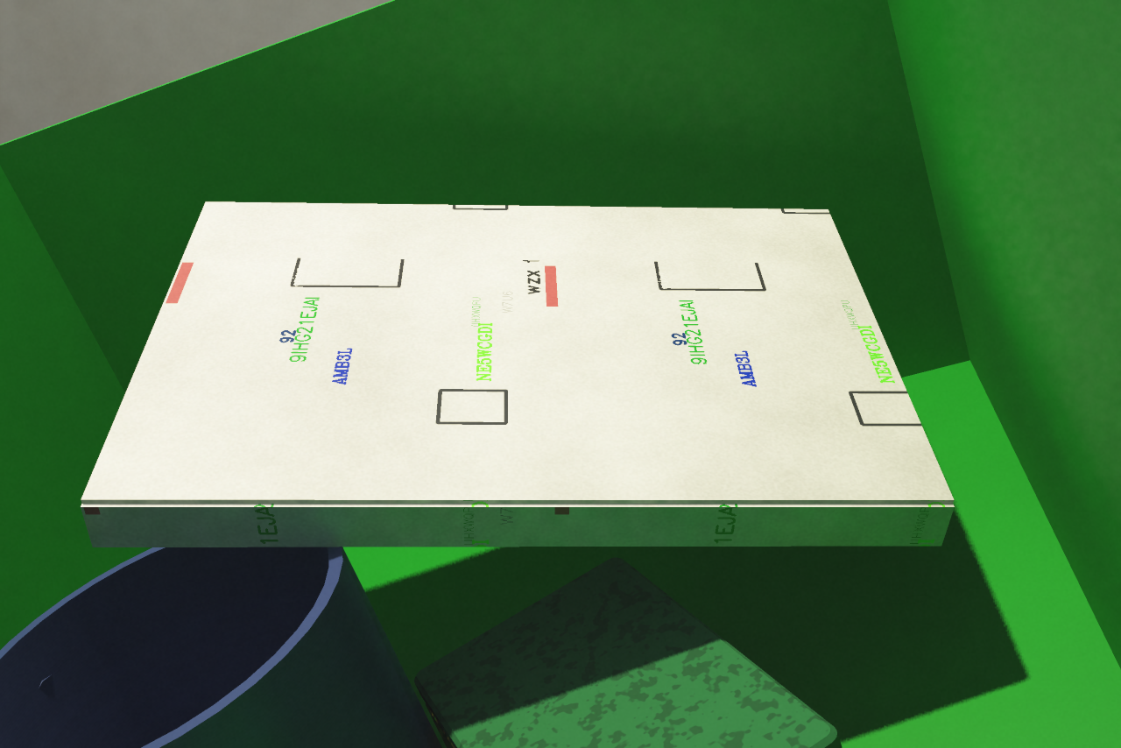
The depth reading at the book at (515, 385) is 26.6 centimeters.
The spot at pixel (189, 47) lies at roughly 274.6 centimeters from the camera.
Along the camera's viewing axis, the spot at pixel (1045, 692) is 24.7 centimeters out.
